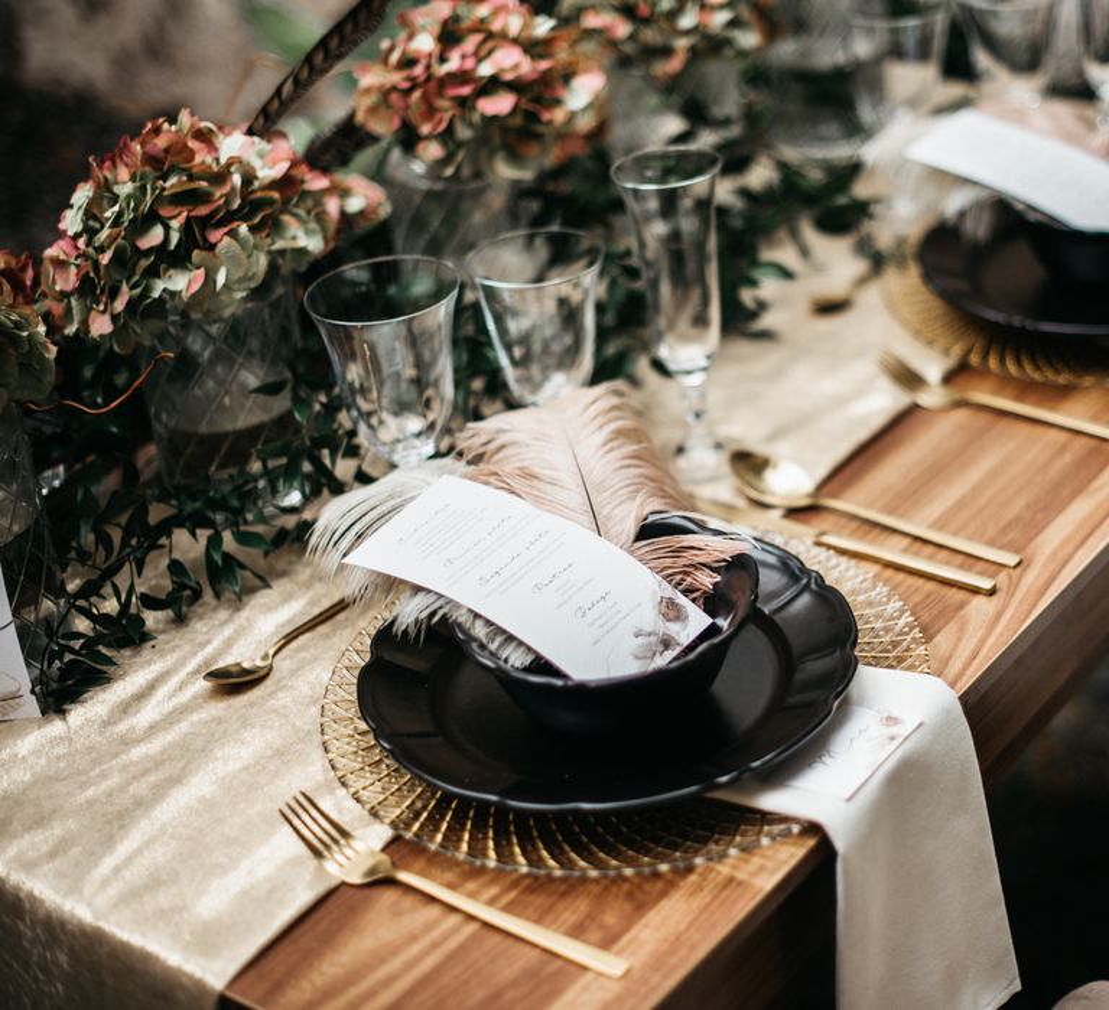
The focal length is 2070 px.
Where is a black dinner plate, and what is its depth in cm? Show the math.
Pixel: (640, 758)
Edges: (384, 745), (852, 671)
Span in pixels = sqrt((852 - 384)^2 + (745 - 671)^2) = 474 px
True span: about 25.5 cm
Distance = focal length * true span / span in pixels = 2070 * 25.5 / 474 = 111.4 cm
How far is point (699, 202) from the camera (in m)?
1.381
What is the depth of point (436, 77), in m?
1.490
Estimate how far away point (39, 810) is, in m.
1.172
